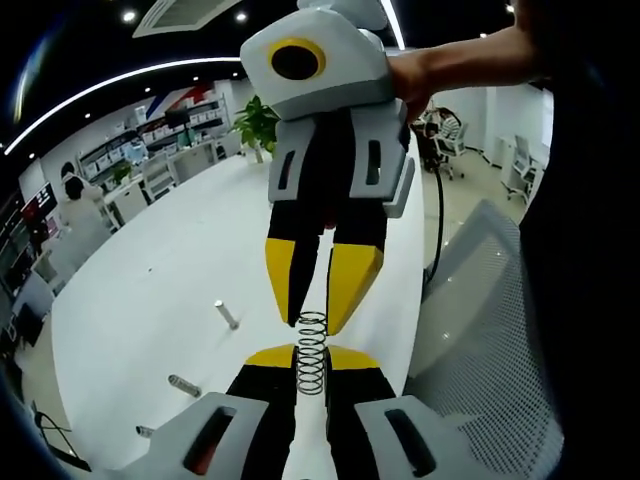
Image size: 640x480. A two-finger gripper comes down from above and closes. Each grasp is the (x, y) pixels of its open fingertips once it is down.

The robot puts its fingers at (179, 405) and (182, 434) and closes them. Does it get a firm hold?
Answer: No

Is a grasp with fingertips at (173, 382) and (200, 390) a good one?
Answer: Yes

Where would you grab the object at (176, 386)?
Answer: [[182, 407], [191, 366]]

